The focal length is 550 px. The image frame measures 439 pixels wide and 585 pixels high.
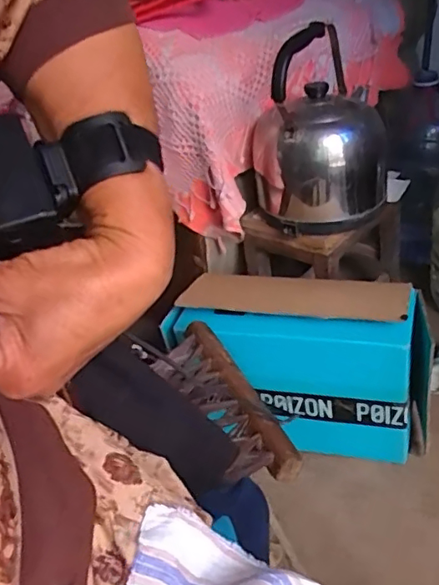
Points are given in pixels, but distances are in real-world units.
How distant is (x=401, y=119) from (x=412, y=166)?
0.114 meters

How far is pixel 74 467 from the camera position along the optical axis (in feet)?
0.978

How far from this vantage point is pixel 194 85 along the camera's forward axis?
2.776 ft

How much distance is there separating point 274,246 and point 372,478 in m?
0.429

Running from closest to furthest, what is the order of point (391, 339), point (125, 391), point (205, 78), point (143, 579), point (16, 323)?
point (143, 579) < point (16, 323) < point (125, 391) < point (391, 339) < point (205, 78)

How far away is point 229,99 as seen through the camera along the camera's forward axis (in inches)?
35.32

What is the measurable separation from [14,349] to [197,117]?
636mm

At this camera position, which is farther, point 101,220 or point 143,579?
point 101,220

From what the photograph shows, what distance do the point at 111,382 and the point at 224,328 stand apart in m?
0.399

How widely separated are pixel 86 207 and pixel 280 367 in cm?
56.7

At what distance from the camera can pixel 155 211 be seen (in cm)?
30.3

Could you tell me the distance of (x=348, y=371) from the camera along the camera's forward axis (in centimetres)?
79.4

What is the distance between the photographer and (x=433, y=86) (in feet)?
3.914

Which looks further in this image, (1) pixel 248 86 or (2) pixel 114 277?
(1) pixel 248 86

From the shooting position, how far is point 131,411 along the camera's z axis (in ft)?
1.484

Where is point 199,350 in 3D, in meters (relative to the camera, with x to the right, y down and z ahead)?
(-0.024, 0.075, 0.736)

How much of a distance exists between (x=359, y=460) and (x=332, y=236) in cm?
37.8

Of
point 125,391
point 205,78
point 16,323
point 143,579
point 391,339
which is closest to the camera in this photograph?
point 143,579

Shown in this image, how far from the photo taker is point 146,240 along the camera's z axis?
29.8 centimetres

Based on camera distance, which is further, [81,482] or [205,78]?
[205,78]

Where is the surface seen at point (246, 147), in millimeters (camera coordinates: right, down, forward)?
(51, -263, 989)

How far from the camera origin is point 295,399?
0.867 meters

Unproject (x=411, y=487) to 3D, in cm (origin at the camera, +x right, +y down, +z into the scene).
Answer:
(30.5, 30.8, 85.2)
